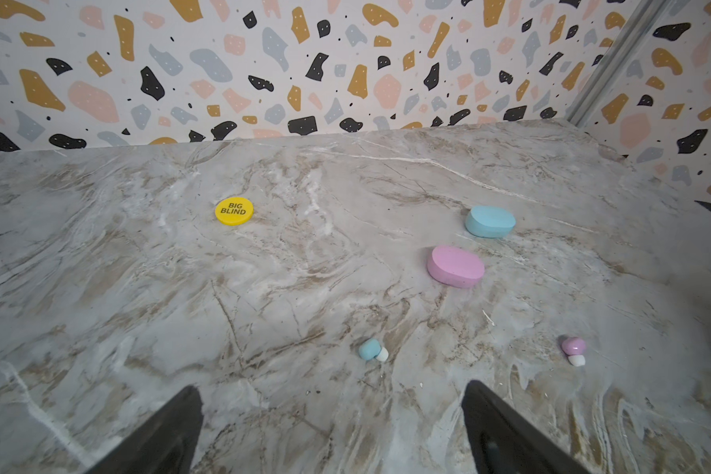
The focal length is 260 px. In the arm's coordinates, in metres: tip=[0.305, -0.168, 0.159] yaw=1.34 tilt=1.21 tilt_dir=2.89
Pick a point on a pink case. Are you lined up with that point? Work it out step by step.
Pink case: at (455, 267)
Spot straight below the gripper: (315, 462)
Offset right in the picture ≈ 0.153 m
Offset up in the picture ≈ 0.162 m
Picture right, in the arm's axes = (cos(yaw), sin(yaw)) = (cos(1.34), sin(1.34)) = (0.229, 0.973)
Picture up, in the arm's axes = (-sin(yaw), cos(yaw)) = (-0.973, 0.229)
Move = offset right × picture right + offset up × picture up = 0.153 × (0.229, 0.973) + 0.162 × (-0.973, 0.229) = (-0.123, 0.186) m
New position = tip + move = (0.305, -0.168) + (-0.123, 0.186) = (0.182, 0.018) m
Length of the move = √((-0.123)² + 0.186²) = 0.223 m
Lined up (within 0.02 m)? 0.223 ≥ 0.02, so no
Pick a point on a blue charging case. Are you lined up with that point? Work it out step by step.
Blue charging case: at (489, 221)
Spot straight below the gripper: (315, 462)
Offset right in the picture ≈ 0.224 m
Offset up in the picture ≈ 0.237 m
Picture right, in the arm's axes = (cos(yaw), sin(yaw)) = (cos(1.34), sin(1.34)) = (0.229, 0.973)
Picture up, in the arm's axes = (-sin(yaw), cos(yaw)) = (-0.973, 0.229)
Move = offset right × picture right + offset up × picture up = 0.224 × (0.229, 0.973) + 0.237 × (-0.973, 0.229) = (-0.179, 0.272) m
New position = tip + move = (0.305, -0.168) + (-0.179, 0.272) = (0.126, 0.104) m
Length of the move = √((-0.179)² + 0.272²) = 0.326 m
Lined up (within 0.02 m)? 0.326 ≥ 0.02, so no
